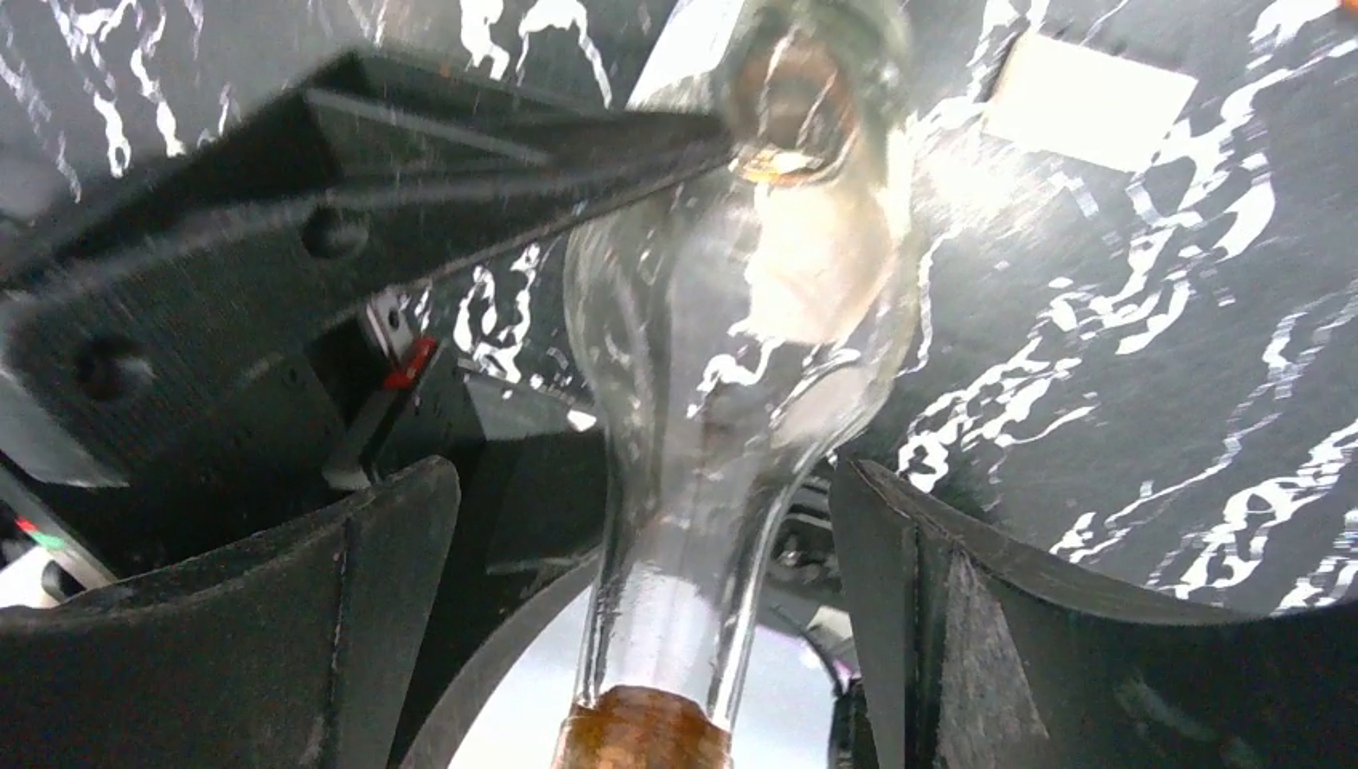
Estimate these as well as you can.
Question: Suppose the wine bottle @ (721, 402) leans over sideways onto the white tag @ (1089, 100). Which side of the wine bottle @ (721, 402) should be propped, left or right, camera's view?
Answer: Right

Question: If the white tag @ (1089, 100) and the wine bottle @ (721, 402) were slid sideways until both sat on one line of sight from the camera, which would block the view of the other, the white tag @ (1089, 100) or the wine bottle @ (721, 402)?
Answer: The wine bottle

Question: Trimming the picture strip by strip from its bottom, does the white tag @ (1089, 100) survive longer than the wine bottle @ (721, 402)?
Answer: Yes

Question: If this photo were rotated 90 degrees clockwise, would the white tag @ (1089, 100) be below or above the wine bottle @ (721, 402)?
Answer: Below

